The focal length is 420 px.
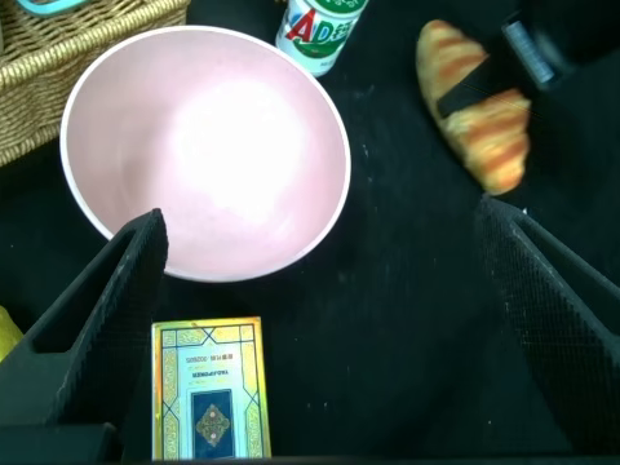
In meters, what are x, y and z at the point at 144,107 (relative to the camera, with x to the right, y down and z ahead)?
(-0.100, -0.075, 0.245)

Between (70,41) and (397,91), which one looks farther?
(397,91)

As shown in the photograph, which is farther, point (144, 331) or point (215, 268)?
point (215, 268)

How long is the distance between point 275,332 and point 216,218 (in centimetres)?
8.1

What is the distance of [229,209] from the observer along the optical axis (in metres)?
0.269

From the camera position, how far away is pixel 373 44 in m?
0.377

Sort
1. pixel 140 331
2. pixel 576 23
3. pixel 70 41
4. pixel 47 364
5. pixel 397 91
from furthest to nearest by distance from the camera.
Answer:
1. pixel 397 91
2. pixel 576 23
3. pixel 70 41
4. pixel 140 331
5. pixel 47 364

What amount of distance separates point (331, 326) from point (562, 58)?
0.219 metres

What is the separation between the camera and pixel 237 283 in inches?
10.31

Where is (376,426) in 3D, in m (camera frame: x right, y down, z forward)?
(0.041, 0.119, 0.258)

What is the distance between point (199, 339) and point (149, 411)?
0.046m

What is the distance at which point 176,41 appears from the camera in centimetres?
23.3

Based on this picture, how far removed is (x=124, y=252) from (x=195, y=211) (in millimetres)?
174

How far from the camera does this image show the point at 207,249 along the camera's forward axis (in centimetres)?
25.0

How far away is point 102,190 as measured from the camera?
0.217 meters

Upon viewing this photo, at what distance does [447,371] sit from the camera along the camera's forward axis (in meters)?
0.287

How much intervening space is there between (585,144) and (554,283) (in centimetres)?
40.8

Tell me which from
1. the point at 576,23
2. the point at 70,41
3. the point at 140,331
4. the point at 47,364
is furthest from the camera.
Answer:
the point at 576,23

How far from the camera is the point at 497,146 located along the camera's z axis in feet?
1.098

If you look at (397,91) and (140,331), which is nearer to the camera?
(140,331)

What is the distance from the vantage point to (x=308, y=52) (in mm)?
315

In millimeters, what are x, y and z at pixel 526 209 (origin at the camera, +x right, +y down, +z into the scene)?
(184, -19, 365)
